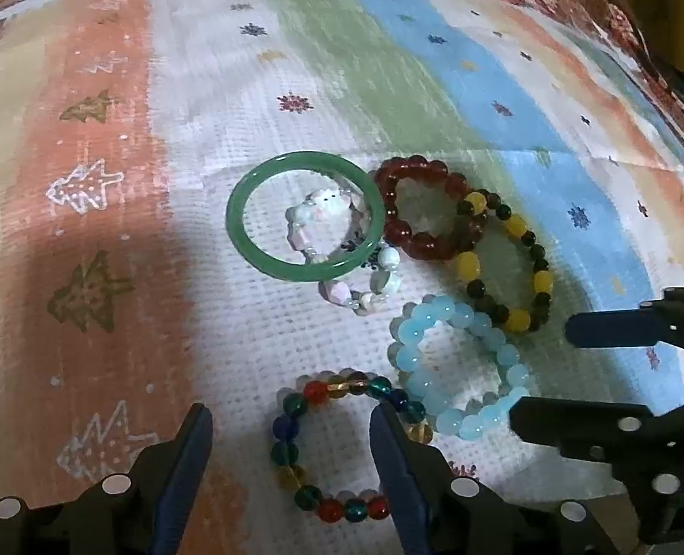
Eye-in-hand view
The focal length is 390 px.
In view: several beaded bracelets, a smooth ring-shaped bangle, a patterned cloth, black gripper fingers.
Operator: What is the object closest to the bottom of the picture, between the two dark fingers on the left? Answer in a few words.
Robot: A multicoloured beaded bracelet
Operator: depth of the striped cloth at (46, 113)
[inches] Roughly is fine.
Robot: Around 7 in.
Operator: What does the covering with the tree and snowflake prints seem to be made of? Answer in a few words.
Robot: Woven fabric
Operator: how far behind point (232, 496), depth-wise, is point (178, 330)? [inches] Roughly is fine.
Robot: Around 1 in.
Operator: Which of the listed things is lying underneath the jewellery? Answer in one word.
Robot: Cloth
